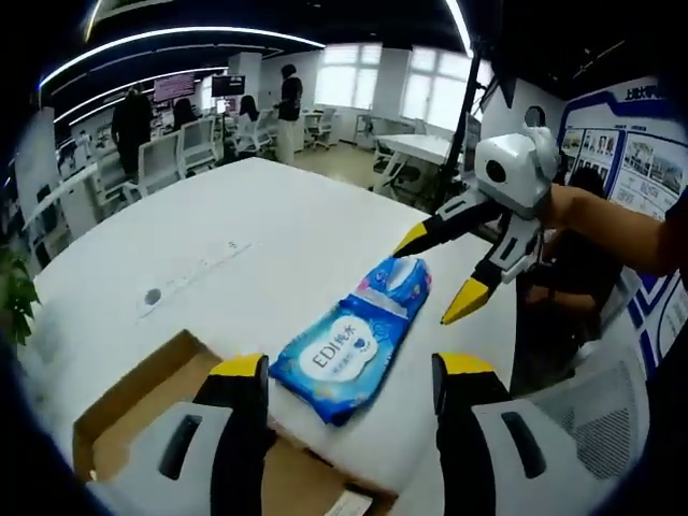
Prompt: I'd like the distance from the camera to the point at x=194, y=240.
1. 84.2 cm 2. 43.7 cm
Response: 2

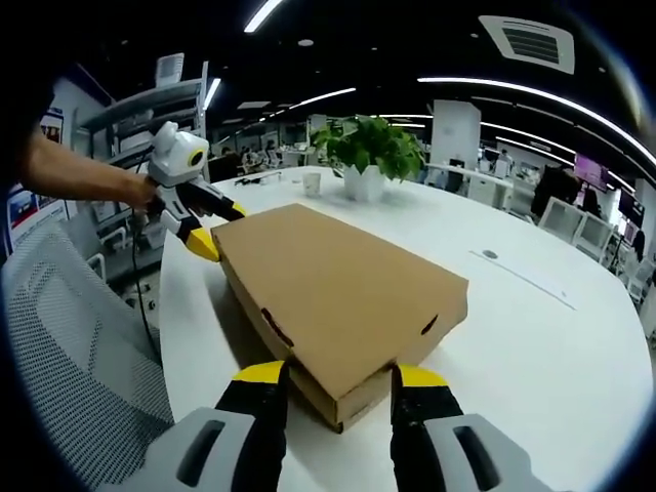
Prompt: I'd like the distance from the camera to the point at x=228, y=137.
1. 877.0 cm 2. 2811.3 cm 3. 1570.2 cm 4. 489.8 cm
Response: 4

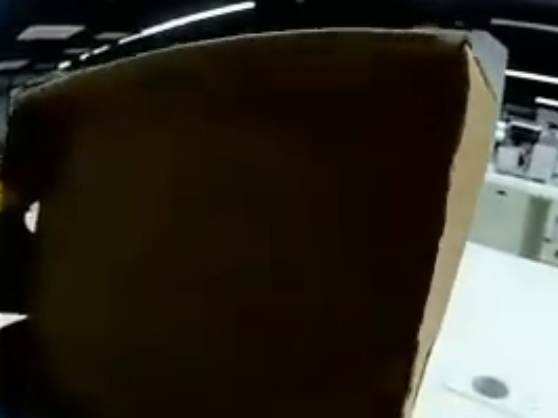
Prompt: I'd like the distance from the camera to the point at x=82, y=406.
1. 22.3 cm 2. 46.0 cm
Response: 1

